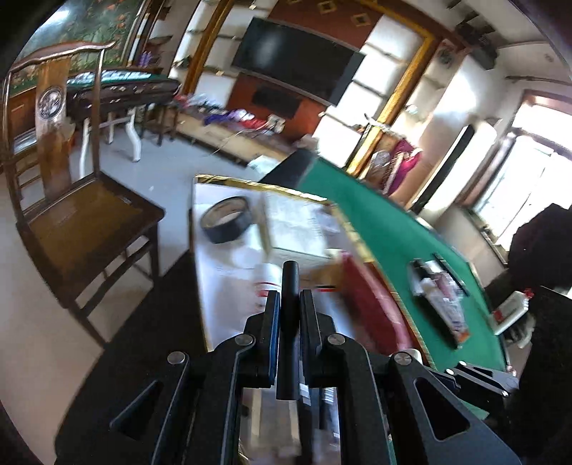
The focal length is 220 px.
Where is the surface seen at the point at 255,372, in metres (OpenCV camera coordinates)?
(-0.012, 0.047, 0.069)

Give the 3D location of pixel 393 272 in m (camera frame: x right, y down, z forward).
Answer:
(0.192, 0.054, 0.360)

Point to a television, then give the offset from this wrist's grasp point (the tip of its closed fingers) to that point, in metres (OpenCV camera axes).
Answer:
(297, 61), offset (0.099, -1.767, 1.442)

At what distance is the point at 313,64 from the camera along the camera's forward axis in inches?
61.46

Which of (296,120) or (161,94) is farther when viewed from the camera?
(296,120)

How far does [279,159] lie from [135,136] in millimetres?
1281

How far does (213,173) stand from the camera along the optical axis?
170.7 centimetres

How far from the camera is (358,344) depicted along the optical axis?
0.246 feet

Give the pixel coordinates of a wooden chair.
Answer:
(82, 215)

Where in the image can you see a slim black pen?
[290, 275]

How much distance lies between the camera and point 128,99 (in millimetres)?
826

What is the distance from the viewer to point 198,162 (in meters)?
1.747

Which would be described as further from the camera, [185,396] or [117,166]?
[117,166]

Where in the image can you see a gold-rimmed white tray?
(215, 304)

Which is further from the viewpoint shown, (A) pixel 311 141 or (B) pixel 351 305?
(A) pixel 311 141

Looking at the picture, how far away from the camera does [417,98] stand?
1.520 m

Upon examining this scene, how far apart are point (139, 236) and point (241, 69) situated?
7.067 ft

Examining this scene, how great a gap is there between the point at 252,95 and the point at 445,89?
2.012 meters

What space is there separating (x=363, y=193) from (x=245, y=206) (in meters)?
0.486

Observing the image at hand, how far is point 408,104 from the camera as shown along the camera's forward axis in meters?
1.579

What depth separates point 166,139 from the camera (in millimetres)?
1828
